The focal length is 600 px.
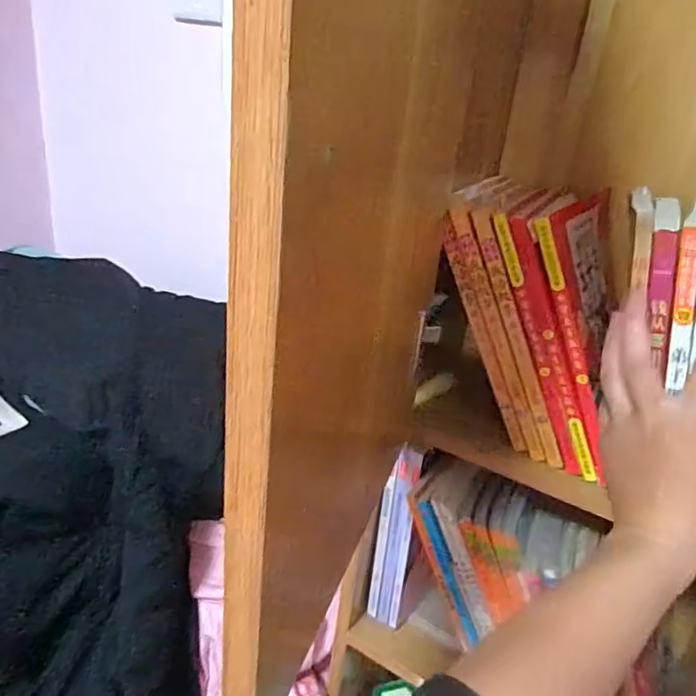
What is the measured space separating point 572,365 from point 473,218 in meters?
0.128

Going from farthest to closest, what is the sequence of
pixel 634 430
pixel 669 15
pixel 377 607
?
pixel 377 607, pixel 669 15, pixel 634 430

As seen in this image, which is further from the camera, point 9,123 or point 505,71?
point 9,123

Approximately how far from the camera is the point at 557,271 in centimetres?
41.5

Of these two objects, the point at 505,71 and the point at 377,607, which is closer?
the point at 505,71

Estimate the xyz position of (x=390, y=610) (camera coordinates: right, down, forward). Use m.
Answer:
(0.043, 0.270, 0.612)

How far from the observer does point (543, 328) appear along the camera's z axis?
43.3 cm

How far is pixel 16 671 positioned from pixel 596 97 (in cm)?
73.3

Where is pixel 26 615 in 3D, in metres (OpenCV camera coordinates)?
(-0.298, 0.248, 0.552)

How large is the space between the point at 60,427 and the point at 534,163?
0.516 meters

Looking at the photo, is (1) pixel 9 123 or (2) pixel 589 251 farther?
(1) pixel 9 123

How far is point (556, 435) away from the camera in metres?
0.454

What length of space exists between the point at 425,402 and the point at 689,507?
243 millimetres

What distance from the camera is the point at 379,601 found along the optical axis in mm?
617

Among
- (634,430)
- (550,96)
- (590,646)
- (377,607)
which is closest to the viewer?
(590,646)

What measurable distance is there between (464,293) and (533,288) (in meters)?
0.051

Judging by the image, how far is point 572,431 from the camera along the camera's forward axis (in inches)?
17.58

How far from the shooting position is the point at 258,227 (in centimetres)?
15.8

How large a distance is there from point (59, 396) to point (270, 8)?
0.563m

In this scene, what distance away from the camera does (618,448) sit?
0.389m

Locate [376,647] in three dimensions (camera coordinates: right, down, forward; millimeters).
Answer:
(30, 312, 620)

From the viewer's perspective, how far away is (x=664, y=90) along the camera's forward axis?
1.576 ft

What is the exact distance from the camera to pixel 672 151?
489 mm
